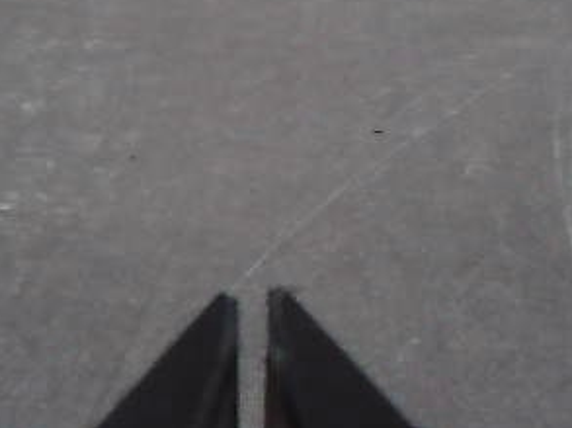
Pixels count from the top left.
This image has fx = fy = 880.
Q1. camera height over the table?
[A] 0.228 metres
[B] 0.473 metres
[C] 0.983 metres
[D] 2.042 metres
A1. A

